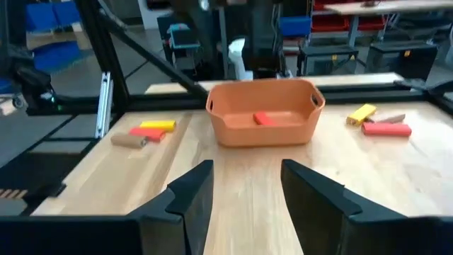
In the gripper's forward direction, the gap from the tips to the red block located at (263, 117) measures 36.1 centimetres.
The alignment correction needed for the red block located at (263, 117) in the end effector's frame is 6.3 centimetres to the right and 9.0 centimetres down.
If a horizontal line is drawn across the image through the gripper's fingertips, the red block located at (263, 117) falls above it.
